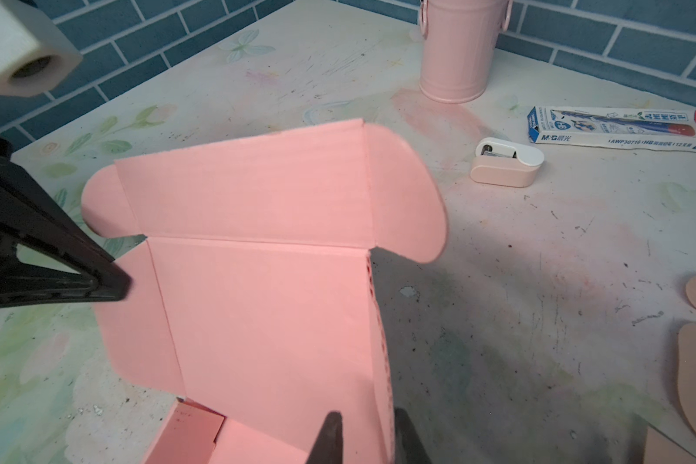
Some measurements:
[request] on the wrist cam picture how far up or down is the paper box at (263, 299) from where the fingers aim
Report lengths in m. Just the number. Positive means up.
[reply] 0.009
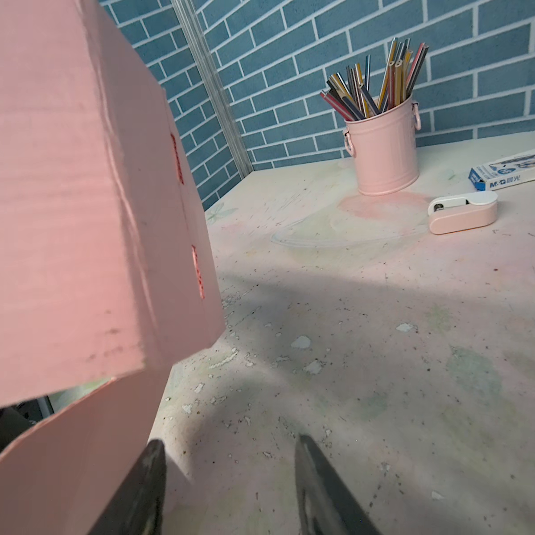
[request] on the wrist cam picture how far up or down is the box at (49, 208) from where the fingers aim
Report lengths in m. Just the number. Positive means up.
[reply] 0.071
